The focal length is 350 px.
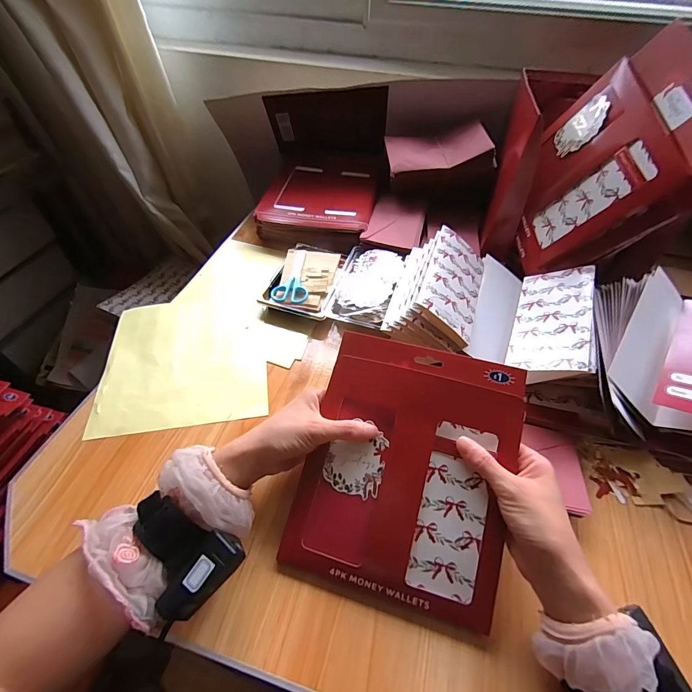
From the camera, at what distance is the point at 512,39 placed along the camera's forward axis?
0.63m

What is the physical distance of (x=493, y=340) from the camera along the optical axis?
1.526 feet

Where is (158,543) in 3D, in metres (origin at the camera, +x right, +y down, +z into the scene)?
(-0.156, 0.164, 0.294)

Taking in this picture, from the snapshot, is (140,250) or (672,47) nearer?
(672,47)

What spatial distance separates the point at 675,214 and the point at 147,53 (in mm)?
917

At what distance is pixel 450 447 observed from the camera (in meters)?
0.34

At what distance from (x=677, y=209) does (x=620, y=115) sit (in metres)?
0.14

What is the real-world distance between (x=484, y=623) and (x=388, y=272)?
1.425ft

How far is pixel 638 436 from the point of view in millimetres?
409

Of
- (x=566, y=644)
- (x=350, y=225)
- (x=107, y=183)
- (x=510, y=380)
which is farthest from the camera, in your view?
(x=107, y=183)

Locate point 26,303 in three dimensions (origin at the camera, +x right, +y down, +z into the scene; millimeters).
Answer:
(-847, -113, 939)

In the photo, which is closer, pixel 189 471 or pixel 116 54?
pixel 189 471

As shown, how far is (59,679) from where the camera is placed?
0.838ft

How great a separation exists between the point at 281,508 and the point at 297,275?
0.34 m

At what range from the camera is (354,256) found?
0.59 m

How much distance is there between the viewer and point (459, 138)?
25.44 inches

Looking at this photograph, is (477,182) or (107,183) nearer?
(477,182)

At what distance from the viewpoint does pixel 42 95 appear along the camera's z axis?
32.16 inches

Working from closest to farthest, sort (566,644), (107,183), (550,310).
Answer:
(566,644)
(550,310)
(107,183)

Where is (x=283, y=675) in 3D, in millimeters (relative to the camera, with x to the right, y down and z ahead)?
(-50, 267, 287)

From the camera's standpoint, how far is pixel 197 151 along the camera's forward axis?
86.6cm

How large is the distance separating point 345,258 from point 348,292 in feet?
0.31

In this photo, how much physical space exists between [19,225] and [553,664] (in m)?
1.25
